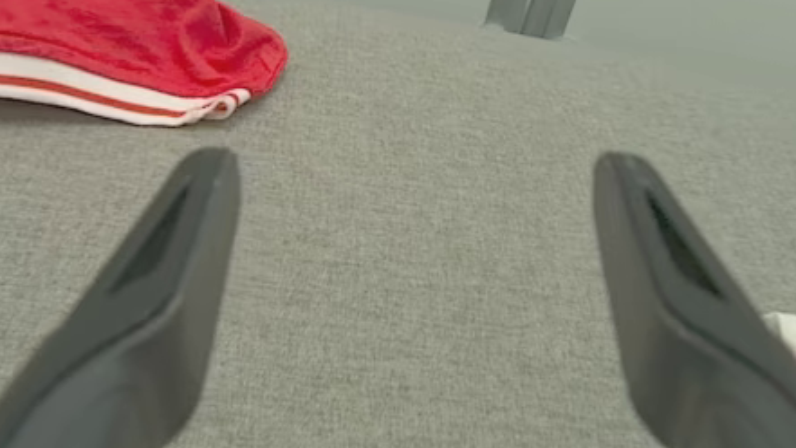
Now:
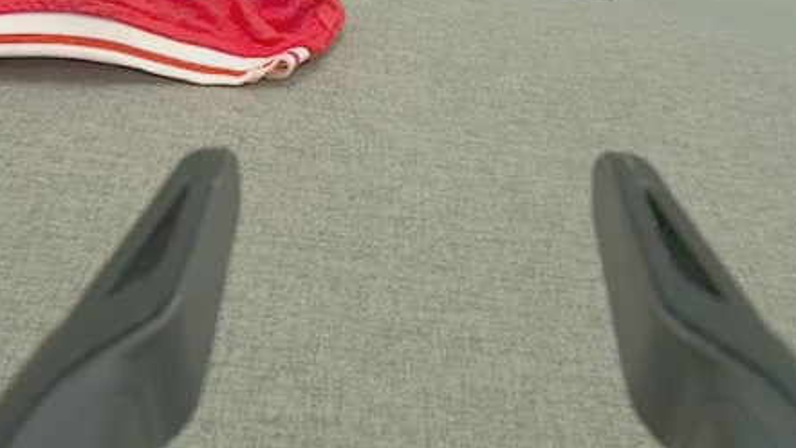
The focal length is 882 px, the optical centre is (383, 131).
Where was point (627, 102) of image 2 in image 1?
[564, 145]
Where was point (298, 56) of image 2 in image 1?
[238, 97]
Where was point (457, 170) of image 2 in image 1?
[393, 214]
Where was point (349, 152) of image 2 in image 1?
[286, 195]
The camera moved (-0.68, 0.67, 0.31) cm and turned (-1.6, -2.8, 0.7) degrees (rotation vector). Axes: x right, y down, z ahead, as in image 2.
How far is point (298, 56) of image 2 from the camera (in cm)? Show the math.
Same point in image 1: (238, 97)
Lens distortion: small
Corrected for the turn = (238, 97) rotated by (1.6, 2.8, -0.7) degrees = (281, 74)
Shift in y = 74 - 56 = 18 px
Pixels from centre = 74 - 131 = -57 px
Depth = (focal length · move down - pixels from centre · move ahead) / shift = (882 · 0.67 - (-57) · 0.31) / 18 = (590.94 - (-17.67)) / 18 = 608.61 / 18 = 33.8 cm
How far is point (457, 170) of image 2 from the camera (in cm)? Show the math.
Same point in image 1: (393, 214)
Lens distortion: small
Corrected for the turn = (393, 214) rotated by (1.6, 2.8, -0.7) degrees = (437, 189)
Shift in x = 437 - 457 = -20 px
Pixels from centre = 437 - 383 = 54 px
Depth = (focal length · move right - pixels from centre · move ahead) / shift = (882 · (-0.68) - 54 · 0.31) / (-20) = (-599.76 - 16.74) / (-20) = -616.5 / (-20) = 30.8 cm
